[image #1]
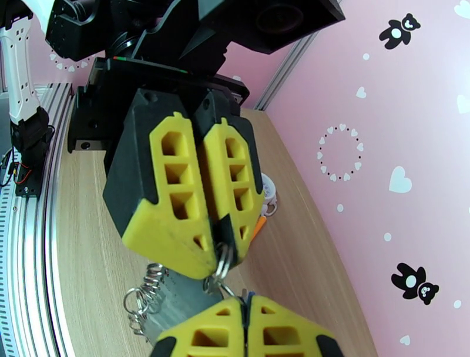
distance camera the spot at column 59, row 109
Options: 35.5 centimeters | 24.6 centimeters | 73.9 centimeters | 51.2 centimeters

51.2 centimeters

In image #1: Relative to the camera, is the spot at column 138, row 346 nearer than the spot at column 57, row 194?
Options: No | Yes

Yes

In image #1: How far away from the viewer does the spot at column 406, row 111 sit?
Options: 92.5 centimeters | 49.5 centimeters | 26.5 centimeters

49.5 centimeters

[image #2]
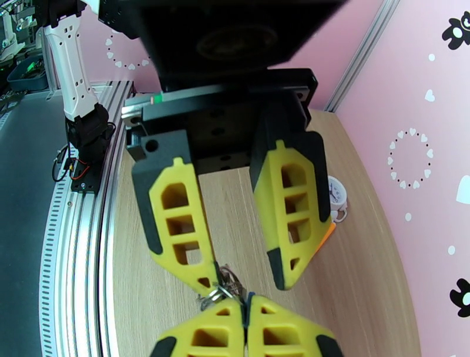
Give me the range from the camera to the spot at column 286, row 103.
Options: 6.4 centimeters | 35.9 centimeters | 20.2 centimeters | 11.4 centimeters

11.4 centimeters

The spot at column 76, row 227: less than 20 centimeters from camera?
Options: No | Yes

No

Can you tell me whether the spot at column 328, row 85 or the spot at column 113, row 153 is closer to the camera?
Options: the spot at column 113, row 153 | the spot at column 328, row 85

the spot at column 113, row 153

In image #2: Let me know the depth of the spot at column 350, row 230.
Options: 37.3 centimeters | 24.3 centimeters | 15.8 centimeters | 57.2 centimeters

57.2 centimeters

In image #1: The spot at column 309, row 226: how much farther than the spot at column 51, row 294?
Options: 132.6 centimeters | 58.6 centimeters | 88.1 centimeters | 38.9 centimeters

38.9 centimeters

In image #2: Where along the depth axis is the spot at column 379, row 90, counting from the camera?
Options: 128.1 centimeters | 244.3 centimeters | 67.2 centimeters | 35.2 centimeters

67.2 centimeters

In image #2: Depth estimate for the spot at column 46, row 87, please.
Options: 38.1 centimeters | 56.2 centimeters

56.2 centimeters

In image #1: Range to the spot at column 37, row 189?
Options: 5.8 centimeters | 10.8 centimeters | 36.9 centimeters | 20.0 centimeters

36.9 centimeters

